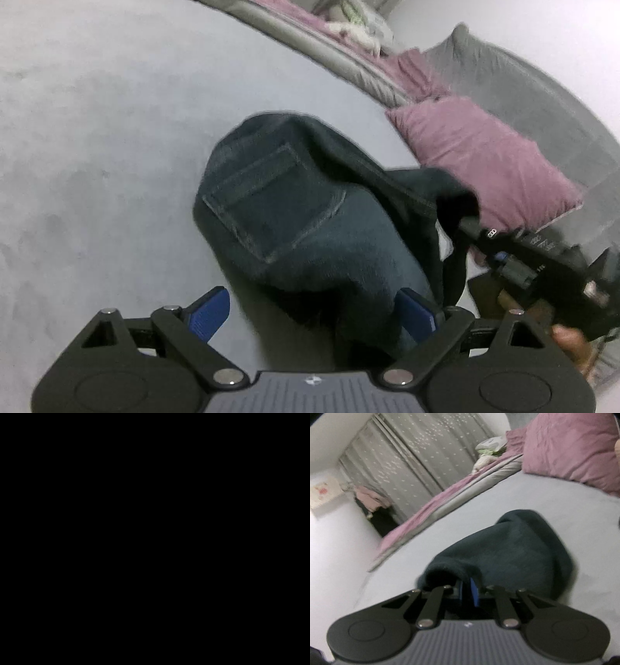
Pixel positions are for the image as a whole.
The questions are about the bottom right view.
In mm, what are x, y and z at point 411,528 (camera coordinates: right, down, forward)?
(-442, -136, 1048)

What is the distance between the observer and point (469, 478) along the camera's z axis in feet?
3.065

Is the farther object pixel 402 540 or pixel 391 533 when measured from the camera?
pixel 391 533

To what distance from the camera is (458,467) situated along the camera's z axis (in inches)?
79.89

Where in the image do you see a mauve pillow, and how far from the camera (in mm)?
(568, 446), 288 mm

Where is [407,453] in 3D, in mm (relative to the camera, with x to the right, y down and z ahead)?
(-980, -1498, 1826)

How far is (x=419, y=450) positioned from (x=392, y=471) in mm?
585

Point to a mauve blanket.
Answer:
[426,506]

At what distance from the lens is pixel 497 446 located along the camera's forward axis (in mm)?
1367

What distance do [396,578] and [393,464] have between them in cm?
215.5

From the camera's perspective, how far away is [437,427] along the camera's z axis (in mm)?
1657

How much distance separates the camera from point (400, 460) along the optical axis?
1.872 metres

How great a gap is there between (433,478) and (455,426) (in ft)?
3.178

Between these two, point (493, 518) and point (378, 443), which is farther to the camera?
point (378, 443)

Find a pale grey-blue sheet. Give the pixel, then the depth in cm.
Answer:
[484,506], 66.9 cm

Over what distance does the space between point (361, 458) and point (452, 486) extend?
2232mm

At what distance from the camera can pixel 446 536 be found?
0.681 metres

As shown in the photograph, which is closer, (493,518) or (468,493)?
(493,518)

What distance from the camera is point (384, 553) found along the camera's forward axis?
1163 millimetres

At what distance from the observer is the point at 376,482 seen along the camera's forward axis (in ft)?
6.679
